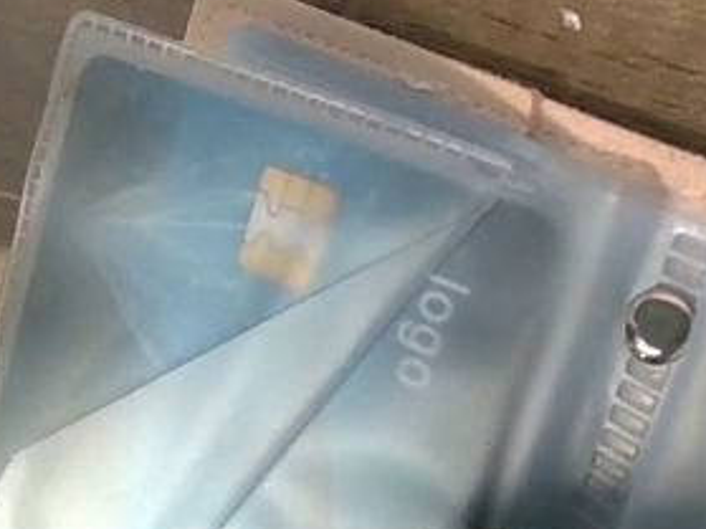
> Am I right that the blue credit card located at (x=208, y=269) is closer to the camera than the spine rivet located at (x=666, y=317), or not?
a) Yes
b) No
b) No
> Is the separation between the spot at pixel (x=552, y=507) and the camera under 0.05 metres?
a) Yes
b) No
b) No
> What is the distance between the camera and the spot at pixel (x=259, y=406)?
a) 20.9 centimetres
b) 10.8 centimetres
b) 10.8 centimetres
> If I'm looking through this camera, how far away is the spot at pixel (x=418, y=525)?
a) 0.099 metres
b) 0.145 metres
a) 0.099 metres
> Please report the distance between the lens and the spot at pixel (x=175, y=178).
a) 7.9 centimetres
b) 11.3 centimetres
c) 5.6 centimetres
b) 11.3 centimetres
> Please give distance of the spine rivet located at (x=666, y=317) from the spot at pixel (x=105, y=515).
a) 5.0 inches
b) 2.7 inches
b) 2.7 inches
